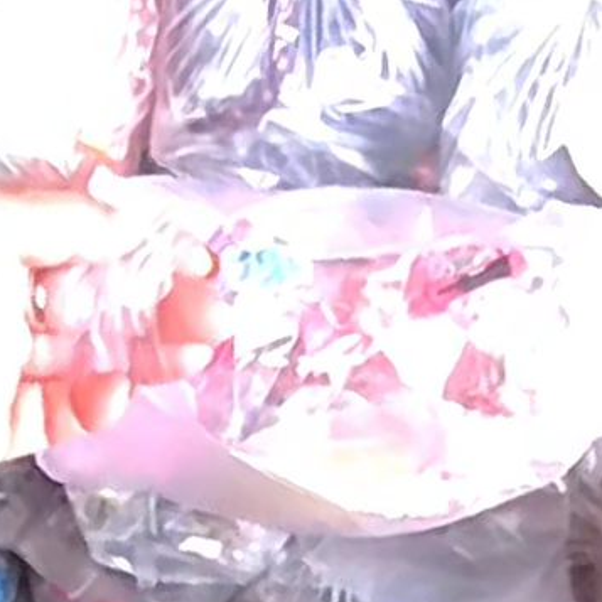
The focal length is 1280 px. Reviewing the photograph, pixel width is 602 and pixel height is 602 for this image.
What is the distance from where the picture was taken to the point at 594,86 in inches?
20.84

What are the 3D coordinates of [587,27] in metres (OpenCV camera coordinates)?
(0.119, -0.113, 0.526)

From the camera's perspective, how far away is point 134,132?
560 millimetres

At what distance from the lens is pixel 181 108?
543 mm

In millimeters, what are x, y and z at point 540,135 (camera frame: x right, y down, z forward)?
(98, -67, 519)

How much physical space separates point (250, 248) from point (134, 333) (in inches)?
5.42

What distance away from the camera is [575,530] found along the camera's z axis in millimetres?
574

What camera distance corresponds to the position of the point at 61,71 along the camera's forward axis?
0.546m

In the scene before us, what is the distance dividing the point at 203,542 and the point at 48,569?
0.134 metres

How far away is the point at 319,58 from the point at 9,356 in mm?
228

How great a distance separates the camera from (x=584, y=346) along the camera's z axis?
476 millimetres

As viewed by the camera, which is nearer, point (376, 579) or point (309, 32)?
point (309, 32)

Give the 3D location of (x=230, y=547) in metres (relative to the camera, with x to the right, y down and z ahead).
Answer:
(-0.030, 0.104, 0.551)

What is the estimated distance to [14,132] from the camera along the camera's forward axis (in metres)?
0.540

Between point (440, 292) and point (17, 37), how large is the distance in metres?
0.214

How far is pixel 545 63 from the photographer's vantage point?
0.519 metres

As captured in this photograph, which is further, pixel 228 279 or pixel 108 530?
pixel 108 530

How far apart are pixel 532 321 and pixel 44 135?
218 millimetres

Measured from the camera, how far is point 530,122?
0.521 meters

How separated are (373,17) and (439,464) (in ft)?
0.631
